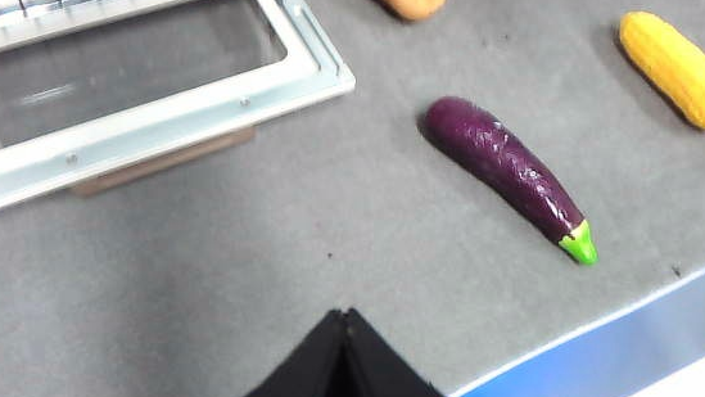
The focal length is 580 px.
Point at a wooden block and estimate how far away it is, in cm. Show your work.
Position in the image: (103, 183)
Opposite edges: (75, 192), (253, 130)
Apparent span = √((253 - 75)² + (192 - 130)²) = 188 px
Physical span ≈ 13.7 cm
Distance from the camera = focal length × physical span / apparent span = 580 × 13.7 / 188 = 42.3 cm
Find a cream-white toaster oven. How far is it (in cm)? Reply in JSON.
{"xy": [105, 36], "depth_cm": 48.0}
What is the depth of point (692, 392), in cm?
43.3
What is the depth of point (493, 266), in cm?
43.5
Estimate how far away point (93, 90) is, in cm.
45.7
